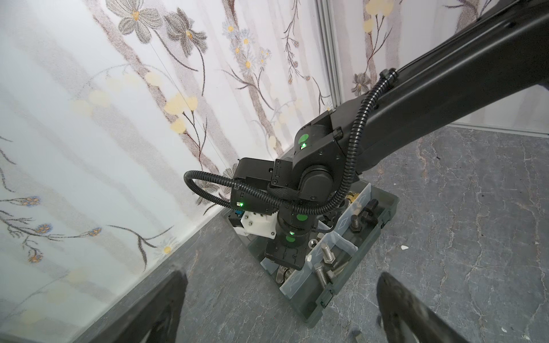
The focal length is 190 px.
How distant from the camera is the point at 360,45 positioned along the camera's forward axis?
2.375 feet

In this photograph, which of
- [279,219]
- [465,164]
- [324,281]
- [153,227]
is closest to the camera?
[279,219]

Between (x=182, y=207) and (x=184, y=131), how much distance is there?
224mm

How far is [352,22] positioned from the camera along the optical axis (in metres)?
0.693

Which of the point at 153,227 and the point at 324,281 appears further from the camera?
the point at 153,227

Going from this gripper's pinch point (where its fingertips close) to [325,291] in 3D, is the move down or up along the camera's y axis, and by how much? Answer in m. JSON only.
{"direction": "down", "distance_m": 0.143}

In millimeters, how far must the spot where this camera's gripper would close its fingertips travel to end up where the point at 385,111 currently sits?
144

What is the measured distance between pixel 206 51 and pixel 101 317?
0.726 metres

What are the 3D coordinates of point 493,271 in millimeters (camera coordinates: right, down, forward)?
(350, 157, 313)

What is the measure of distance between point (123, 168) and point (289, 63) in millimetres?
624

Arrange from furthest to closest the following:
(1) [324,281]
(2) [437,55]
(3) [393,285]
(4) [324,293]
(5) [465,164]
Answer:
(5) [465,164], (1) [324,281], (4) [324,293], (2) [437,55], (3) [393,285]

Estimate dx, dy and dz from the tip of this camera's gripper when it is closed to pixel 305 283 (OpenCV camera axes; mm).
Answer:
(50, 168, 296)

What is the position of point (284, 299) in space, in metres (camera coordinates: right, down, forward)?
(0.006, 0.246, 0.384)

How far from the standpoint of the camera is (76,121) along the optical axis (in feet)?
1.344

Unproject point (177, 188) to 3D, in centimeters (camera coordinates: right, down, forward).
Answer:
(-31.5, 5.6, 58.0)

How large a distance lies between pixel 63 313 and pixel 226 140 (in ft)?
1.891

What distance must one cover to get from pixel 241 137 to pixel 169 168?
0.803ft

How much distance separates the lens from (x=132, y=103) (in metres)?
0.463

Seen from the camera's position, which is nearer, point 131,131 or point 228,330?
point 228,330

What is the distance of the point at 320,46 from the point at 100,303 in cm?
109.0

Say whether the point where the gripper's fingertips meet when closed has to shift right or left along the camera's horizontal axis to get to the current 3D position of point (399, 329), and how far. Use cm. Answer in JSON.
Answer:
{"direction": "right", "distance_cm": 5.0}

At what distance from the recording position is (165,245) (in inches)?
23.40

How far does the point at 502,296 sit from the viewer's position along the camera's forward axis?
0.289 meters

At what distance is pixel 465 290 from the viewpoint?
1.007 feet

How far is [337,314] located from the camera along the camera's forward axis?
0.339 metres

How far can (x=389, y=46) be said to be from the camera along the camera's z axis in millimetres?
659

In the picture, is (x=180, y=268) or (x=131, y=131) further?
(x=180, y=268)
